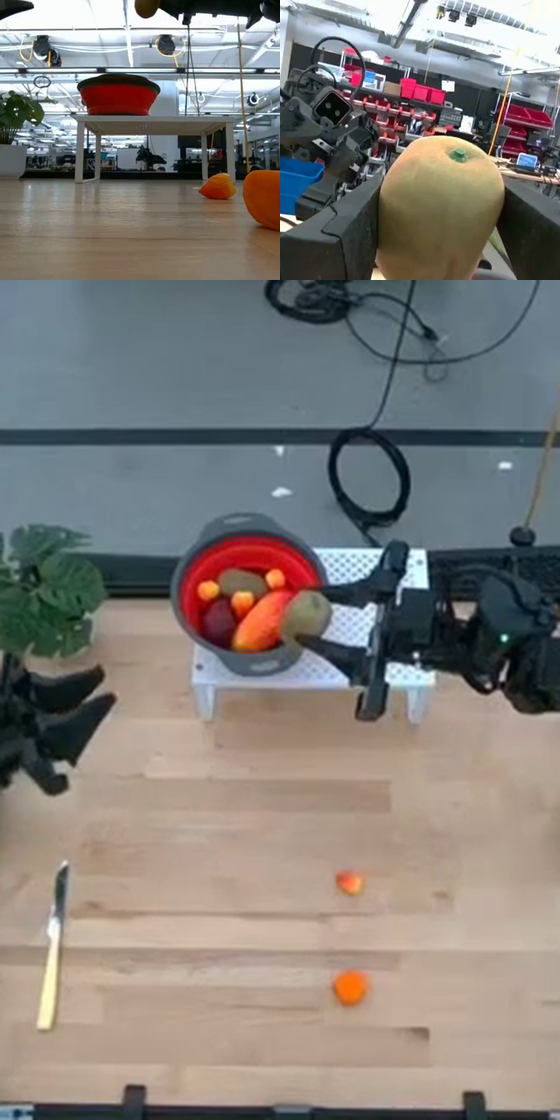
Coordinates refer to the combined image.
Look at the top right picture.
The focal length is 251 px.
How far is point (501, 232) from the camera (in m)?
0.09
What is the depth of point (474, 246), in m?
0.08
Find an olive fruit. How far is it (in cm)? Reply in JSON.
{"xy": [441, 203], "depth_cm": 8.0}
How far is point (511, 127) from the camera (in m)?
5.11
